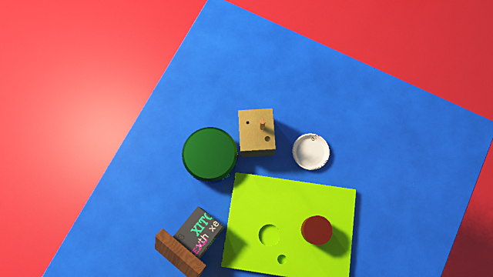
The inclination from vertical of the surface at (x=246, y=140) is 90°.
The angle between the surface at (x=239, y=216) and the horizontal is 0°.
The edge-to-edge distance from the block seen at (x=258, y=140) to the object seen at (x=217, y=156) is 5 millimetres.
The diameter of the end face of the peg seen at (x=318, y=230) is 41 millimetres.
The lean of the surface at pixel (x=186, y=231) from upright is 90°.
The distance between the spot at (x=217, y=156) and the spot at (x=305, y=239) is 180 millimetres.
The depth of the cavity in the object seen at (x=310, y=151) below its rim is 7 millimetres.
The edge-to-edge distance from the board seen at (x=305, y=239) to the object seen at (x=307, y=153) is 21 millimetres.
